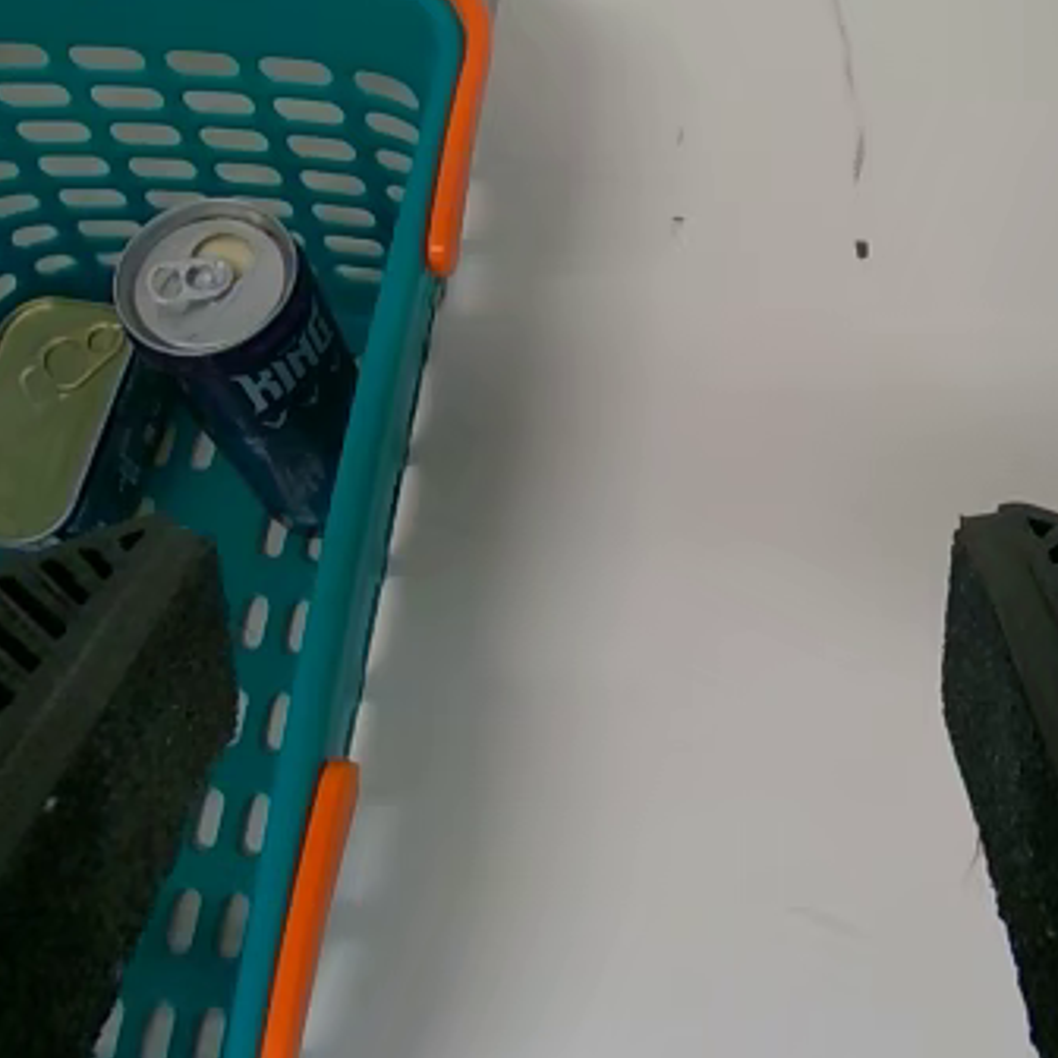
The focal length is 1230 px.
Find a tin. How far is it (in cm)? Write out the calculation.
Position in the image: (218, 303)
Edge pixels: (195, 407), (322, 303)
Size in pixels = sqrt((322 - 195)^2 + (407 - 303)^2) = 164 px
Physical size: about 5.0 cm
Distance = focal length * physical size / size in pixels = 1230 * 5.0 / 164 = 37.5 cm
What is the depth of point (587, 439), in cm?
35.8
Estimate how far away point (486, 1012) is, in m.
0.296
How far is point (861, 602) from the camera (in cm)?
33.8
